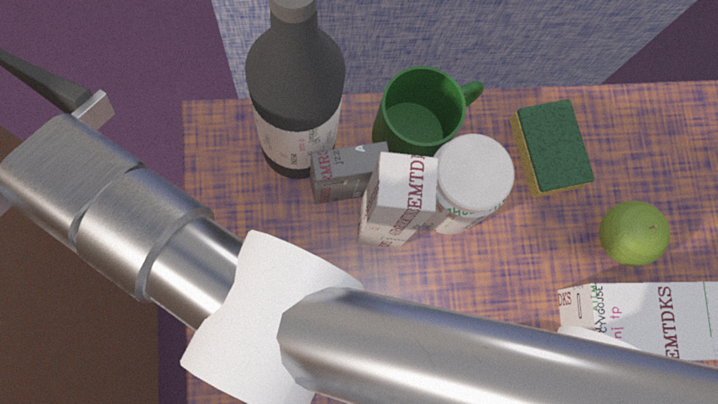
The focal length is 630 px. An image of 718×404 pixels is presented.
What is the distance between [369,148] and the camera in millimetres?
558

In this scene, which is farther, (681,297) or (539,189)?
(539,189)

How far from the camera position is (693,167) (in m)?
0.69

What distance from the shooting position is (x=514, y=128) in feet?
2.21

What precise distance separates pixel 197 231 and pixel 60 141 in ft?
0.34

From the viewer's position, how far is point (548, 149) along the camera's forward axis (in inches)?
25.39

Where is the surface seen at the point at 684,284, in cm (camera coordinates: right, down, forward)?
(29.9, 7.6, 57.7)

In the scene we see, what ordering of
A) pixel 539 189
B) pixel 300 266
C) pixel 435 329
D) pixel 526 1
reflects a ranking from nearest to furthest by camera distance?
pixel 435 329
pixel 300 266
pixel 539 189
pixel 526 1

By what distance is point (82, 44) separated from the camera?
1.56 m

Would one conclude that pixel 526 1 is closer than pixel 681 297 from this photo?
No

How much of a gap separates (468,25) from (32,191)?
99.7 cm

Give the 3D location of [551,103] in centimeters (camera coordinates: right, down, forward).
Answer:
(20.1, -10.3, 65.6)

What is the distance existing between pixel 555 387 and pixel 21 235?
27.39 inches

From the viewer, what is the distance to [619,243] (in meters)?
0.61

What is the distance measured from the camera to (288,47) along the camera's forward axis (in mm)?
408

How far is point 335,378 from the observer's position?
30.5 centimetres

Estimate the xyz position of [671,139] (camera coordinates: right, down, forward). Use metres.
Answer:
(0.345, -0.069, 0.693)

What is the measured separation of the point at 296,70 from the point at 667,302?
39.8cm

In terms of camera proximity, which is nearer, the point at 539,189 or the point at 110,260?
the point at 110,260

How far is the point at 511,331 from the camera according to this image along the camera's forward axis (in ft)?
0.92

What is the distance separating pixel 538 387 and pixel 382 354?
7.2 cm

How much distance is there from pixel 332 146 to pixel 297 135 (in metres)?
0.10

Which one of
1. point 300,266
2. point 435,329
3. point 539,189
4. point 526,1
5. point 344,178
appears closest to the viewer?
point 435,329
